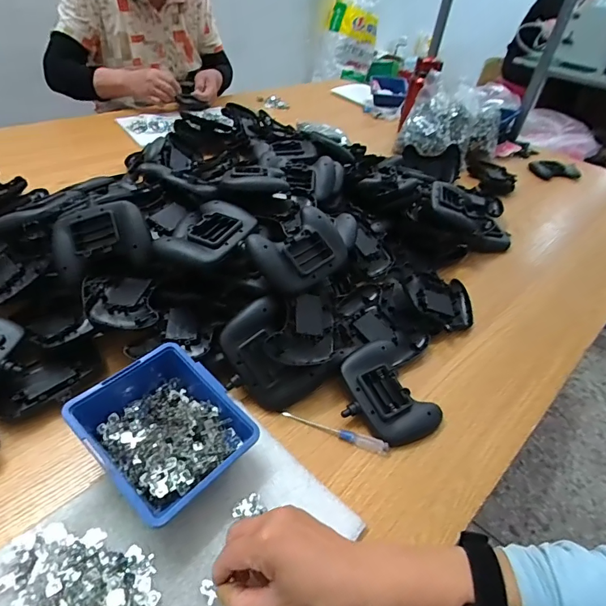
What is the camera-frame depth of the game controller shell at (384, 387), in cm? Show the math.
Edges: (350, 355), (413, 442)
True size across the view ≈ 12.5 cm
Size in the image = sqrt((413 - 350)^2 + (442 - 355)^2) = 107 px
Focal length ≈ 420 px
Distance from the camera = focal length * true size / size in the image = 420 * 12.5 / 107 = 49.1 cm
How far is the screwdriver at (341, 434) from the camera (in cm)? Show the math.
Edges: (281, 414), (389, 450)
True size across the view ≈ 12.5 cm
Size in the image = sqrt((389 - 281)^2 + (450 - 414)^2) = 114 px
Distance from the camera = focal length * true size / size in the image = 420 * 12.5 / 114 = 46.1 cm
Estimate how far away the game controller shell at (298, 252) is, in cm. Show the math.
Edges: (260, 272), (356, 222)
True size across the view ≈ 13.2 cm
Size in the image = sqrt((356 - 260)^2 + (272 - 222)^2) = 108 px
Distance from the camera = focal length * true size / size in the image = 420 * 13.2 / 108 = 51.3 cm
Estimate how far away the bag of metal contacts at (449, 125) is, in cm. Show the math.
Edges: (403, 123), (497, 145)
True size across the view ≈ 24.8 cm
Size in the image = sqrt((497 - 403)^2 + (145 - 123)^2) = 97 px
Distance from the camera = focal length * true size / size in the image = 420 * 24.8 / 97 = 107.4 cm
